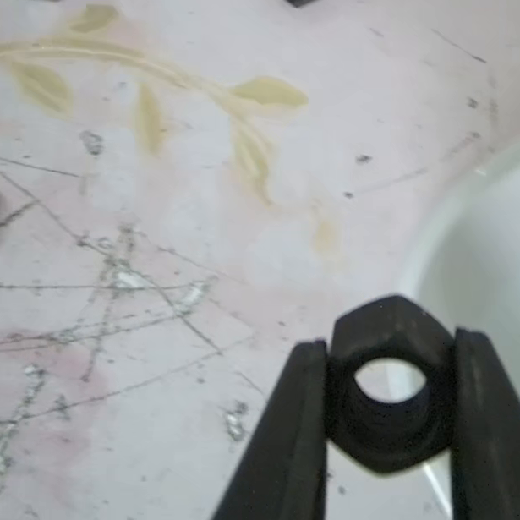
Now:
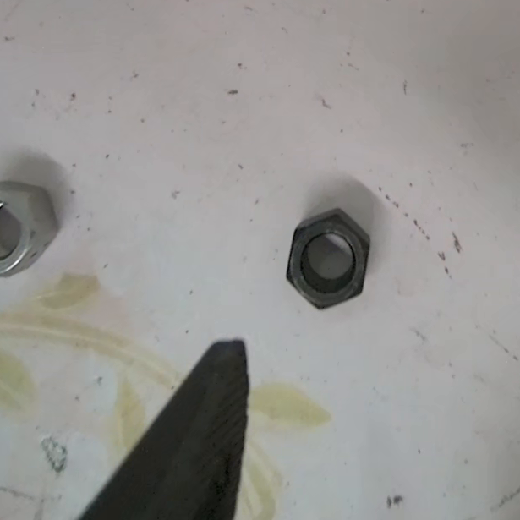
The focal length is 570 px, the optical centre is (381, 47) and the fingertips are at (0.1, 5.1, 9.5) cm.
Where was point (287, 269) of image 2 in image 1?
out of view
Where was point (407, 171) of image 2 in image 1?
out of view
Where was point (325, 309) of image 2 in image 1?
[298, 9]
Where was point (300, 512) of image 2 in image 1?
[288, 172]
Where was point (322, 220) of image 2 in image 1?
out of view
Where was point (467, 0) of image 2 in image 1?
out of view
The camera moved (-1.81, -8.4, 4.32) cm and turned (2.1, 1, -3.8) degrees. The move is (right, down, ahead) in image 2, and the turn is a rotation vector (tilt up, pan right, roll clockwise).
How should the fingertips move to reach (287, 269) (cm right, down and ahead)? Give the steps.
Match in image 1: out of view, so can't triangulate
Estimated depth: about 17.4 cm
Right of the camera: about -2.9 cm
Down from the camera: about 6.3 cm
Offset = (right, down, depth) - fingertips = (-2.9, 6.3, 17.4) - (0.1, 5.1, 9.5) = (-3.0, 1.2, 7.9) cm
If I closed now, would that point be between the fingertips? no
